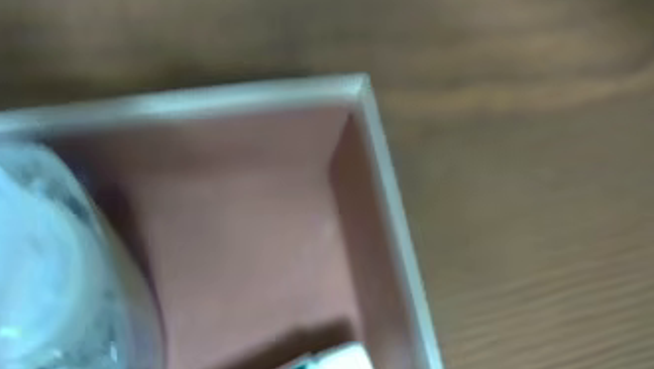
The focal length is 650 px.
> Need depth of the container located at column 405, row 262 from the camera. In centimeters, please. Answer in a sentence.
The camera sees the container located at column 405, row 262 at a depth of 19.5 cm.
> Give me the range from the camera to pixel column 417, row 344. In centimeters, please. Answer in a sentence.
The distance from the camera to pixel column 417, row 344 is 19.5 cm.
> Depth order question: does pixel column 220, row 312 come after pixel column 625, row 159 going away from the camera? (Y/N)
N
> How far away does pixel column 369, row 120 sit from the point where this was shot? In centimeters, please. Answer in a sentence.
Seen from the camera, pixel column 369, row 120 lies at a depth of 20.8 cm.
> Does the gap between the lens and pixel column 76, row 84 exceed 10 cm? (Y/N)
Y
> Can you tell if pixel column 454, row 68 is more than 62 cm away from the camera? (Y/N)
N
